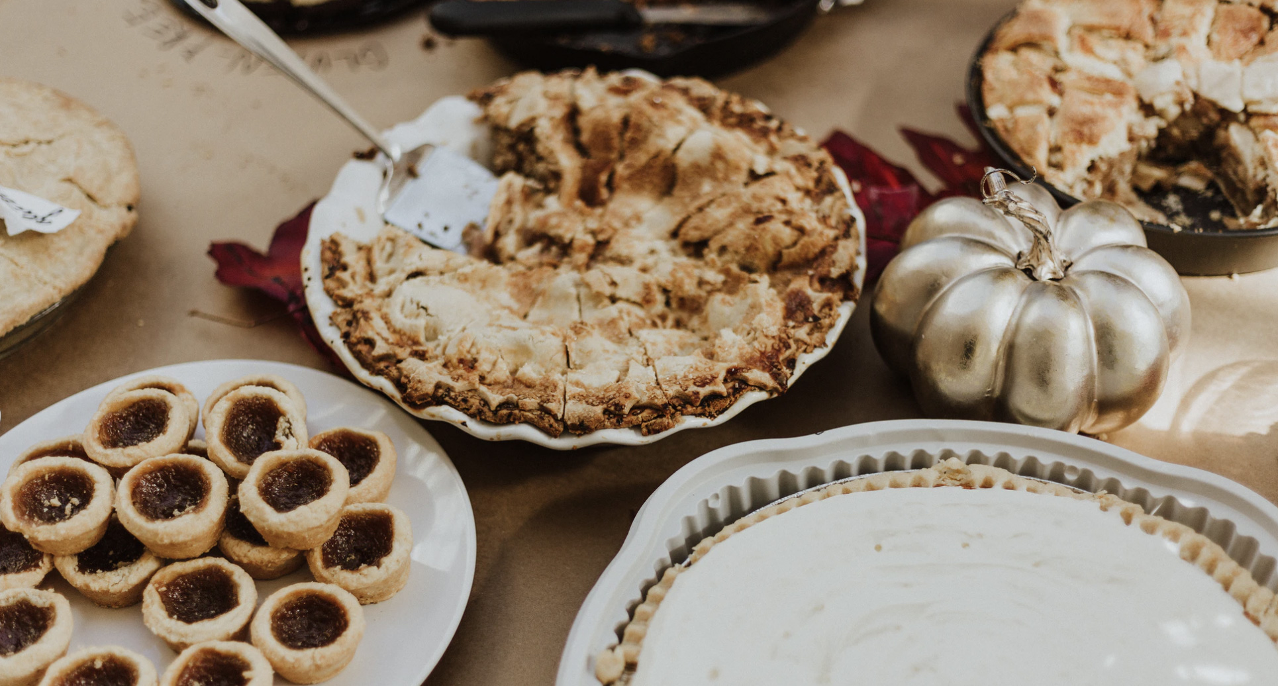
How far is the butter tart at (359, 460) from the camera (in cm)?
80.6
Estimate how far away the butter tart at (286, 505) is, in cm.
77.0
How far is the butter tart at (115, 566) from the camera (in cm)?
76.8
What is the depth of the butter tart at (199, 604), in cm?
76.1
